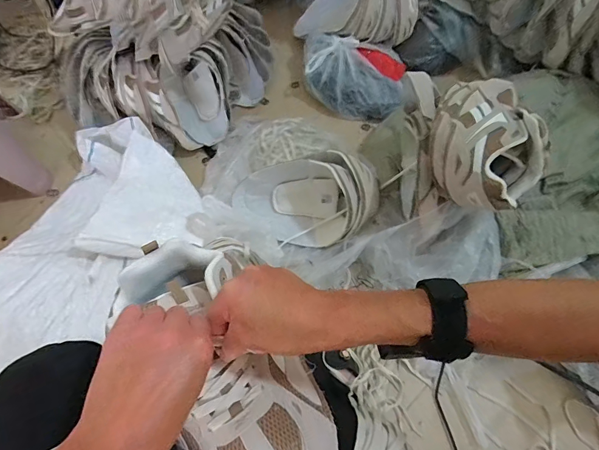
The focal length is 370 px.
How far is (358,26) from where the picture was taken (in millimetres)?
884

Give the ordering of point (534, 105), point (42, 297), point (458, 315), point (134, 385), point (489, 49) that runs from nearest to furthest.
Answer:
point (134, 385) < point (458, 315) < point (42, 297) < point (534, 105) < point (489, 49)

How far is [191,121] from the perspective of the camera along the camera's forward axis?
862 mm

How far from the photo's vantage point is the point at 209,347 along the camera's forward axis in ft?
0.820

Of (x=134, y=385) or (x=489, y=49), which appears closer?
(x=134, y=385)

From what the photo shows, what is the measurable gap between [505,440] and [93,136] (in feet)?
3.229

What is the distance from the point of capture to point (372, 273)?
0.722 m

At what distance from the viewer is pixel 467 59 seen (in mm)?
970

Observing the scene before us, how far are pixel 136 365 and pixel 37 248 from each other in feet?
2.066

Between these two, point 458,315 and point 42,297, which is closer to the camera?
point 458,315

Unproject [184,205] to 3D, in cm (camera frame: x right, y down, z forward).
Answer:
(-23.6, -4.0, 75.2)

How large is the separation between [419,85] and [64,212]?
0.741 m

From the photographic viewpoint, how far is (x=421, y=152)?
2.117 ft

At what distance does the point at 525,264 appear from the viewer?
64.5 centimetres

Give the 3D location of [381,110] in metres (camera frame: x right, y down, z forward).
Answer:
(0.200, -0.278, 0.892)

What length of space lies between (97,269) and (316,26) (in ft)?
2.599

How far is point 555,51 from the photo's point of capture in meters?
0.822

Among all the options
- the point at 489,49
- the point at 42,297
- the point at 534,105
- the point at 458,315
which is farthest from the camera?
the point at 489,49

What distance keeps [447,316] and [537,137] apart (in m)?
0.409

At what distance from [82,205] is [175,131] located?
25.1 cm

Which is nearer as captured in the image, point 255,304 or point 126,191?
point 255,304

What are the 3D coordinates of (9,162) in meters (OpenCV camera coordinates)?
(-0.585, -0.126, 0.740)

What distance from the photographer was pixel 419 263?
0.661m
